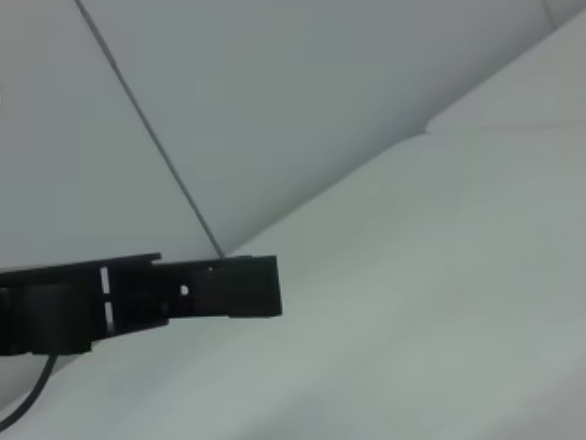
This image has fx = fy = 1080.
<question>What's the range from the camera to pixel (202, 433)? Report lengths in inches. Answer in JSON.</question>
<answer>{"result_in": 24.1}</answer>
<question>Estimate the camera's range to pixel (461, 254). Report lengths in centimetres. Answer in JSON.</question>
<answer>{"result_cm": 66.5}</answer>
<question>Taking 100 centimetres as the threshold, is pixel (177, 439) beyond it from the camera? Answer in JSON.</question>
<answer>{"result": false}</answer>
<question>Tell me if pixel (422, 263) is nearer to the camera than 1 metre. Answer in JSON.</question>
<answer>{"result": true}</answer>
